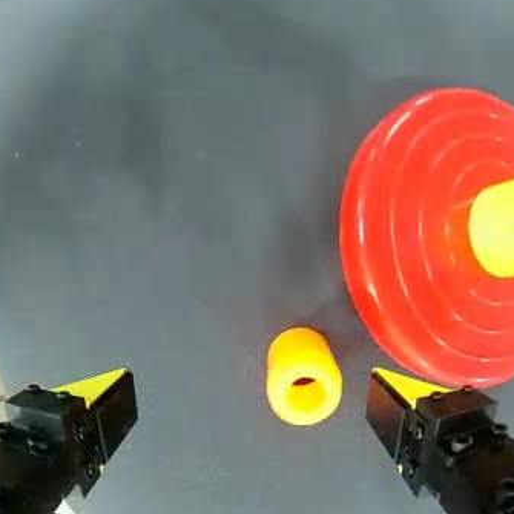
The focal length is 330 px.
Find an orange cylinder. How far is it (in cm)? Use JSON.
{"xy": [303, 375], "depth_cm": 10.9}
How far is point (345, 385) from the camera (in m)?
0.159
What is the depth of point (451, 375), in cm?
13.3
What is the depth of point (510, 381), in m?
0.152
